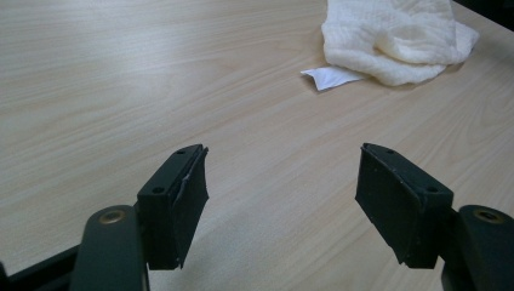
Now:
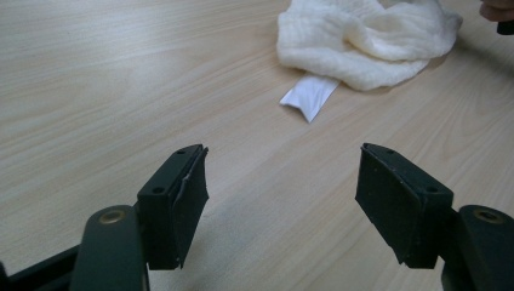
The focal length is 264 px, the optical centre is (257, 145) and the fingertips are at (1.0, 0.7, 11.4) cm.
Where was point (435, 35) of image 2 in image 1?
[452, 46]
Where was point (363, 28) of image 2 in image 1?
[391, 36]
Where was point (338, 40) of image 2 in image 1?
[370, 46]
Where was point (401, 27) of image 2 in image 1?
[424, 35]
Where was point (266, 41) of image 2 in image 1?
[288, 54]
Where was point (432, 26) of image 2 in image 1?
[450, 37]
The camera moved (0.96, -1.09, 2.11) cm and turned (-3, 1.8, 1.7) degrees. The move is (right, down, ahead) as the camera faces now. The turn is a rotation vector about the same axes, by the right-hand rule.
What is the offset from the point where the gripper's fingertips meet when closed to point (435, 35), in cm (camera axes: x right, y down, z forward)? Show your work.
Match in image 1: (452, 46)
Lens distortion: small
Corrected for the turn = (452, 46) rotated by (3, -1.8, -1.7) degrees = (440, 27)
Disparity in y = 27 - 35 = -8 px, too small to triangulate
Depth: about 26.3 cm
Right of the camera: about 18.0 cm
Down from the camera: about -11.1 cm
From the fingertips = (right, down, depth) - fingertips = (18.0, -11.1, 26.3) - (1.0, 0.7, 11.4) = (17.0, -11.8, 14.9) cm
Between the fingers? no
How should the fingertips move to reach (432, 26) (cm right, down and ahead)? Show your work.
Match in image 1: (450, 37)
Lens distortion: small
Corrected for the turn = (450, 37) rotated by (3, -1.8, -1.7) degrees = (438, 17)
Disparity in y = 17 - 26 = -9 px, too small to triangulate
Depth: about 25.8 cm
Right of the camera: about 17.3 cm
Down from the camera: about -11.8 cm
From the fingertips = (right, down, depth) - fingertips = (17.3, -11.8, 25.8) - (1.0, 0.7, 11.4) = (16.3, -12.5, 14.4) cm
Between the fingers? no
